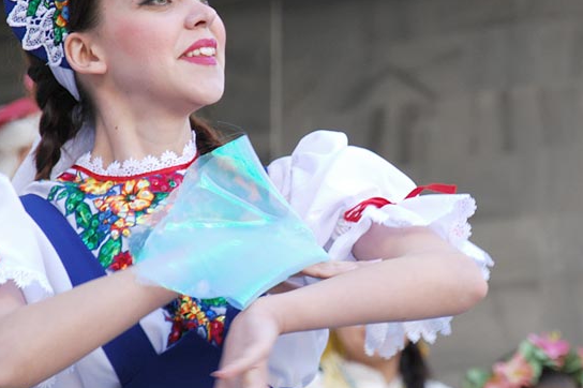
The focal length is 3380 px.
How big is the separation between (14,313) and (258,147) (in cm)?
1114

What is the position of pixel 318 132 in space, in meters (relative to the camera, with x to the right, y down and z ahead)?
(0.04, -0.08, 4.35)

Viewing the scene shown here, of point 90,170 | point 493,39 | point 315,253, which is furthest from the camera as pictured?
point 493,39

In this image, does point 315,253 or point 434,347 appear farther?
point 434,347

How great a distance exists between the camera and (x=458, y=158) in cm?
1392

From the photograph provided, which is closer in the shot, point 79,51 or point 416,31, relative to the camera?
point 79,51

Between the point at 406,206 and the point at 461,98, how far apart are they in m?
9.91

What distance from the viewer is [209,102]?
4288 millimetres

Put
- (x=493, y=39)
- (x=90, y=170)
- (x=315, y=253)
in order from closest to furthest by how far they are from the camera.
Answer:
(x=315, y=253) → (x=90, y=170) → (x=493, y=39)

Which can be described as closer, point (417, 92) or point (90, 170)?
point (90, 170)

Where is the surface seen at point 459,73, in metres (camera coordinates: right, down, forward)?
(0.69, -0.50, 13.93)

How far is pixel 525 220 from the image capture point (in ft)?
44.4

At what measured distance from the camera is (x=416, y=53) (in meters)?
14.1

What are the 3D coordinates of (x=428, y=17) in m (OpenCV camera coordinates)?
(0.57, -0.74, 14.08)

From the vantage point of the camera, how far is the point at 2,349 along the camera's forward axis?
3.61m

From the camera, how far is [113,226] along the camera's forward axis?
416 centimetres

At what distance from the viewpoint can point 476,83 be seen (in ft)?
45.4

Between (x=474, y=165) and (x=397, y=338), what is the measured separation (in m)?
9.66

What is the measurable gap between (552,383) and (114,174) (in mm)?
5505

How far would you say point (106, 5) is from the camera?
14.0ft

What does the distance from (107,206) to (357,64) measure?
10266 millimetres

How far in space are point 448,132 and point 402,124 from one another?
0.26 meters

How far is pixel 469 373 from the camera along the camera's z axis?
993cm
